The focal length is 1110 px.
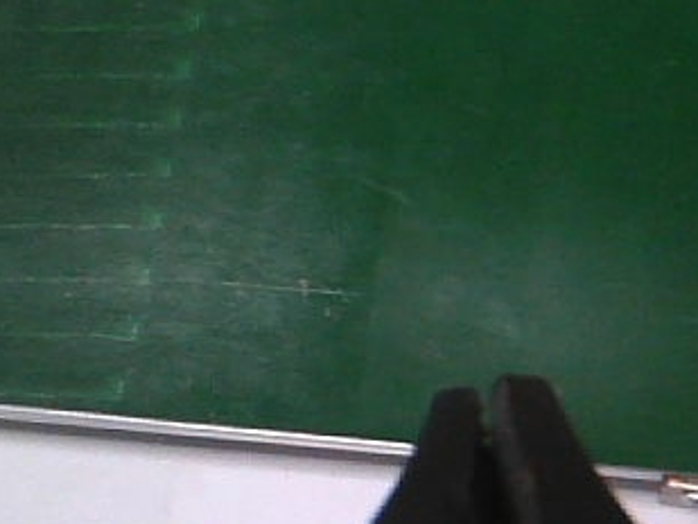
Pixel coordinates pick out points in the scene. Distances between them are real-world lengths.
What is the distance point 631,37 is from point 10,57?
17.7 centimetres

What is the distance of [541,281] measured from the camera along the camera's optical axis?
0.279 metres

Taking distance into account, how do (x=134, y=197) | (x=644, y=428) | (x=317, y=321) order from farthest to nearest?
(x=134, y=197)
(x=317, y=321)
(x=644, y=428)

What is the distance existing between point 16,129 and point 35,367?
68 millimetres

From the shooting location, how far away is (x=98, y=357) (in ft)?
0.993

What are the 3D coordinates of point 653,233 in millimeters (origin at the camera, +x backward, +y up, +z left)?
(-275, 7, -77)

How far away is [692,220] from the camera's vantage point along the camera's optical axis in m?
0.274

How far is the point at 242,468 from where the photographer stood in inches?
14.03

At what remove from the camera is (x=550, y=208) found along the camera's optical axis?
283 mm

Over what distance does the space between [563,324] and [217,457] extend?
13.3 cm

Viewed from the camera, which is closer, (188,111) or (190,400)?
(190,400)

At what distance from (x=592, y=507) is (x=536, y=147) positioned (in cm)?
20.9

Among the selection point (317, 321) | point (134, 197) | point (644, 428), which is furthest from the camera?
point (134, 197)

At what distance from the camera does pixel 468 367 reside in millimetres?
279

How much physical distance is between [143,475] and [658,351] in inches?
6.81

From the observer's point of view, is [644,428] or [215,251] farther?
[215,251]

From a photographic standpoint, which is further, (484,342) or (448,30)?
(448,30)

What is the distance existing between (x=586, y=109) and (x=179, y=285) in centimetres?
11.7

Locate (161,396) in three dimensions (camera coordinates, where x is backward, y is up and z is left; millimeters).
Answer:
(-296, -34, 47)

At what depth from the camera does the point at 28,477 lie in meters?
0.372

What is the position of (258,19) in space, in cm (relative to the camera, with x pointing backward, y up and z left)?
(-31.7, 6.9, 2.6)

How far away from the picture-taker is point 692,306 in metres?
0.269

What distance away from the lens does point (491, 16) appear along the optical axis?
300mm
